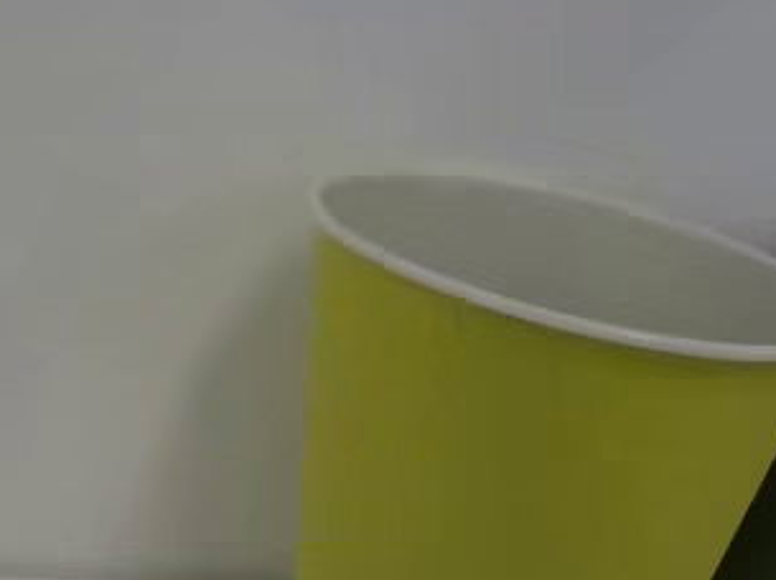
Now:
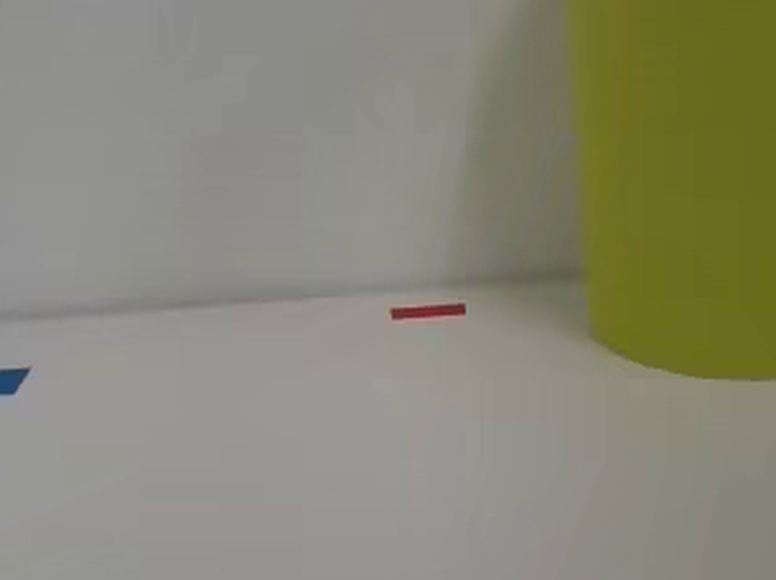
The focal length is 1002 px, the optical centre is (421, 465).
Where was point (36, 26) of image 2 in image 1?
out of view
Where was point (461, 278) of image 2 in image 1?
[145, 571]
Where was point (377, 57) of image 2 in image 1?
[70, 315]
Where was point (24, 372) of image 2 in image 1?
out of view
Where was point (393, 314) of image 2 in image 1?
out of view
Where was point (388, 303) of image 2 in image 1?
out of view
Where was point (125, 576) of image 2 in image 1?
out of view
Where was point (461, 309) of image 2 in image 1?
out of view
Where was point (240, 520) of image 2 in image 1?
out of view
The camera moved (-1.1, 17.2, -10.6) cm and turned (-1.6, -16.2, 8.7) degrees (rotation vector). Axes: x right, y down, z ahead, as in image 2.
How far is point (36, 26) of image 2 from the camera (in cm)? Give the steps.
Match in image 1: out of view, so can't triangulate
Depth by eye ≈ 56.2 cm
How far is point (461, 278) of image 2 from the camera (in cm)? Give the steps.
Match in image 1: (145, 571)
Lens distortion: small
Corrected for the turn = (145, 571) rotated by (1.6, 16.2, -8.7) degrees = (451, 558)
Shift in y = 558 - 278 = 280 px
Pixels from centre = 558 - 465 = 93 px
Depth = (focal length × move down - pixels from centre × move ahead) / shift = (1002 × 17.2 - 93 × (-10.6)) / 280 = (17234.4 - (-985.8)) / 280 = 18220.2 / 280 = 65.1 cm
